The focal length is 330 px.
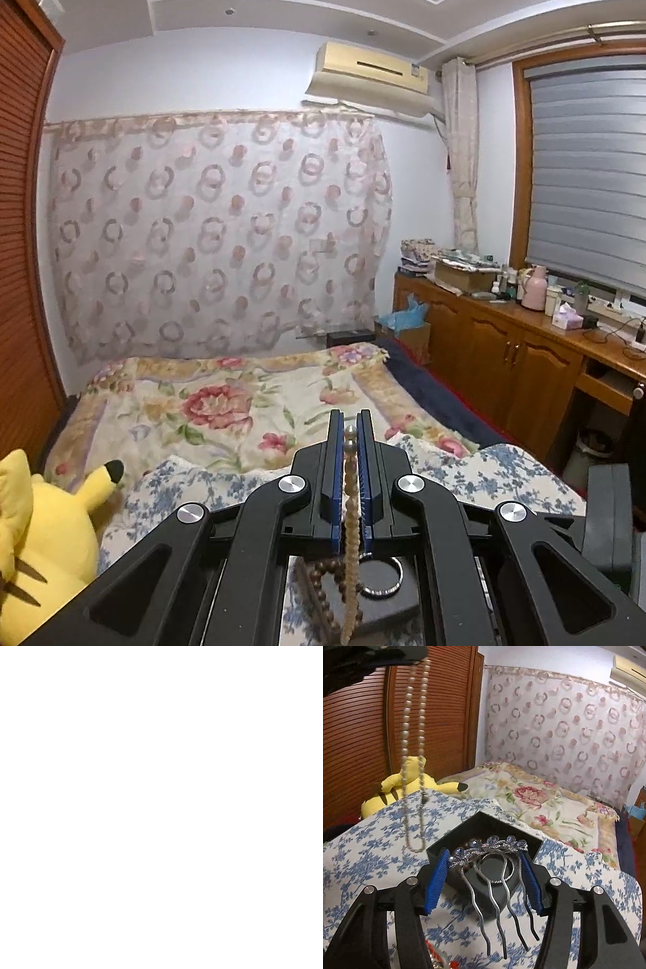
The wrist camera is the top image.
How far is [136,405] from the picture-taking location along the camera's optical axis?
3.349 feet

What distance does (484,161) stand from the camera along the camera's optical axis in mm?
1890

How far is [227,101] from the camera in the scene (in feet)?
5.437

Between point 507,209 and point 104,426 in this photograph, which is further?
point 507,209

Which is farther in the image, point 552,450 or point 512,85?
point 512,85

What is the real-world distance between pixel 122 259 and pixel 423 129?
2.296m

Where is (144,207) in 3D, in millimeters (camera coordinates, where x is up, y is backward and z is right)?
(700, -1679, -1091)

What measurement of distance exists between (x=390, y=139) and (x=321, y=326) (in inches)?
57.09

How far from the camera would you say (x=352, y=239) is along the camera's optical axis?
2.173 meters

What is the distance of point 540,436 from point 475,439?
0.679 meters

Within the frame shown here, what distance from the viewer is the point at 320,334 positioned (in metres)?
2.319

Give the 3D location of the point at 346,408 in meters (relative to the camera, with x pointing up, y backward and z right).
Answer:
(-0.301, -1.126, 0.080)

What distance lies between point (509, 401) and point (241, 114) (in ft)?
7.459

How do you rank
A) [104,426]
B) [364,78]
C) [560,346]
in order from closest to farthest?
[104,426], [560,346], [364,78]

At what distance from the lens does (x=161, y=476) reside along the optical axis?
67.1 cm

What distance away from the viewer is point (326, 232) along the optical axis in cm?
211.6

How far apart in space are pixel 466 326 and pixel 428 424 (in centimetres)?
92.3

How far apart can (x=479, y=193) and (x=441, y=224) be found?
44.4 centimetres

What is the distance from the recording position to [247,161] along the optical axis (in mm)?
1819

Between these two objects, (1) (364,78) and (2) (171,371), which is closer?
(2) (171,371)

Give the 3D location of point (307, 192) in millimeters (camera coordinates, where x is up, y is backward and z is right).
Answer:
(844, -2000, -110)

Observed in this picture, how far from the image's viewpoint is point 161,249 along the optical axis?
1.797 meters

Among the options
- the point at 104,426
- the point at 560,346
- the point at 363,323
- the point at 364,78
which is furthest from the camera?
the point at 363,323
